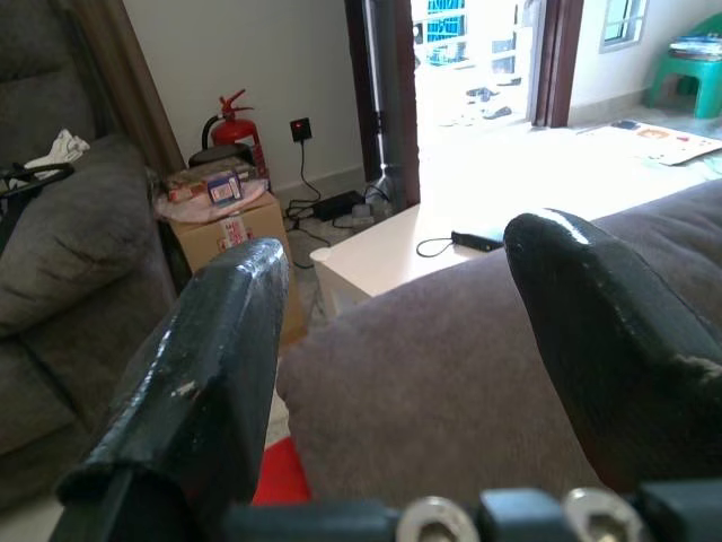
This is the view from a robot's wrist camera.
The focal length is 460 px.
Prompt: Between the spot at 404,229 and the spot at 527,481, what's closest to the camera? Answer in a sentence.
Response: The spot at 527,481 is in front.

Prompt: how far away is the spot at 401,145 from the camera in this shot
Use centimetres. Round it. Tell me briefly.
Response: Close to 103 centimeters.

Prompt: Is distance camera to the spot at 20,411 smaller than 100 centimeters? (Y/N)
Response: Y

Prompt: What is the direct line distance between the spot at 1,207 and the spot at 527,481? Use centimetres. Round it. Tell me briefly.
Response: Close to 92 centimeters.

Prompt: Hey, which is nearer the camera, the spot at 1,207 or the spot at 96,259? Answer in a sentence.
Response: The spot at 96,259 is nearer the lens.

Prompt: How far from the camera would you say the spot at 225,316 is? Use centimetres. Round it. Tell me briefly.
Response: About 6 centimeters.

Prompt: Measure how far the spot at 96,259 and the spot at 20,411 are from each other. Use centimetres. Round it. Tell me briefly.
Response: approx 31 centimeters

